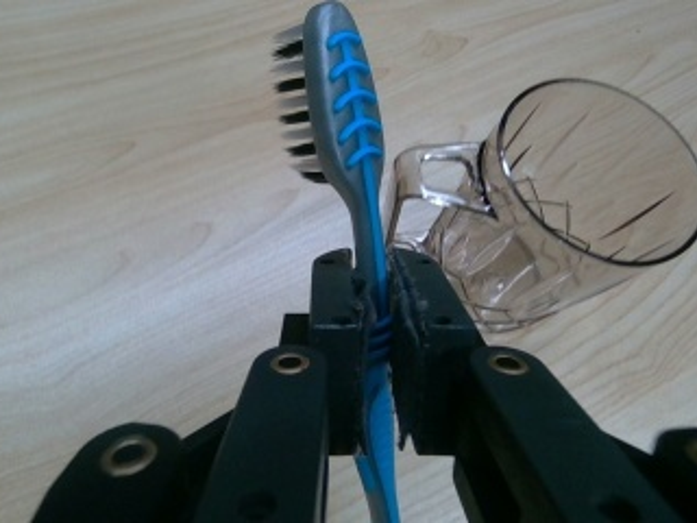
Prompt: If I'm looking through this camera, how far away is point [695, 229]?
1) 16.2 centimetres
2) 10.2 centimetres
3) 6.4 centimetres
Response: 1) 16.2 centimetres

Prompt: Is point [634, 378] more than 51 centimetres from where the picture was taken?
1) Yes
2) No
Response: 2) No

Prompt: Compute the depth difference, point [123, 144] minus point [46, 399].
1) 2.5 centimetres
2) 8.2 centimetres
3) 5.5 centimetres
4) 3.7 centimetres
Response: 3) 5.5 centimetres

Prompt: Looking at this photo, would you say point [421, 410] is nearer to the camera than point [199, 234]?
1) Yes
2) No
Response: 1) Yes

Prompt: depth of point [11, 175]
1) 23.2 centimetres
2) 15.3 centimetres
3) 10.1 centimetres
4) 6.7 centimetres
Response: 1) 23.2 centimetres

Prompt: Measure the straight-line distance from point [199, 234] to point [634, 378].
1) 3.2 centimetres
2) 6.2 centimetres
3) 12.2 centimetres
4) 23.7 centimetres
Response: 4) 23.7 centimetres

